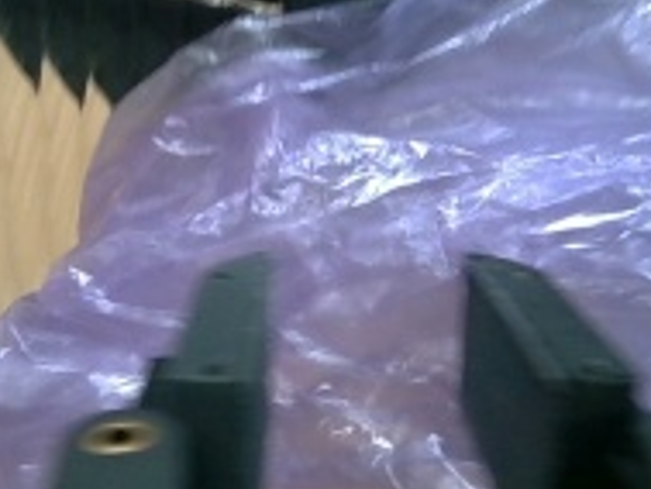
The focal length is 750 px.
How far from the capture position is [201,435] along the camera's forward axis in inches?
2.92

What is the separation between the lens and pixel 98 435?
6.8 centimetres

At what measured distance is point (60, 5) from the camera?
0.671 ft

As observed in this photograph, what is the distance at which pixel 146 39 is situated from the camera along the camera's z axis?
215 millimetres

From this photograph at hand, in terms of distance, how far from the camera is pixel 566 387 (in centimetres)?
7.4

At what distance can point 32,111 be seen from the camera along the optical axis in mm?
215

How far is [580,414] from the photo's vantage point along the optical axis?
7.4cm

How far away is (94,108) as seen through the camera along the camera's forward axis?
220mm

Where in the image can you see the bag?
(607,153)
